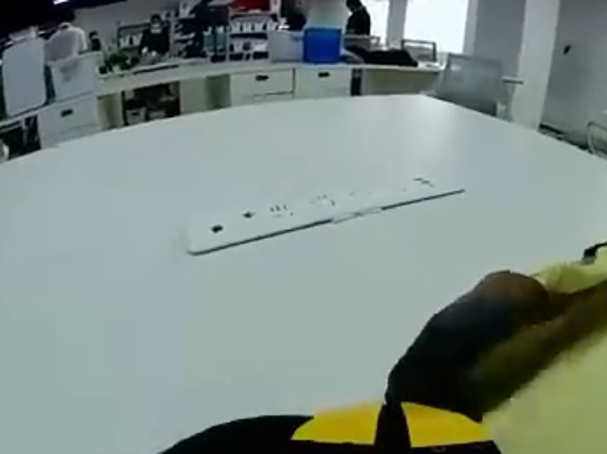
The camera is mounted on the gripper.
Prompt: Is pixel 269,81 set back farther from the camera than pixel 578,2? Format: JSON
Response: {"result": false}

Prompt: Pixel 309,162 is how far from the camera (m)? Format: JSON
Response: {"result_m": 0.47}

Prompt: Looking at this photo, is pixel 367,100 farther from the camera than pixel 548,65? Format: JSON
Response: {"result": false}

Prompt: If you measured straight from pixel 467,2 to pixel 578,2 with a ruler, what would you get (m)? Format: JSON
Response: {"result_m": 1.63}

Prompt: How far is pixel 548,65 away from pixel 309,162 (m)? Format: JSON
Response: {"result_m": 4.74}

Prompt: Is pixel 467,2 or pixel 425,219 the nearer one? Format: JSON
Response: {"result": "pixel 425,219"}

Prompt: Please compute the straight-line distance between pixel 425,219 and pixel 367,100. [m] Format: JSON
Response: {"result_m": 0.66}

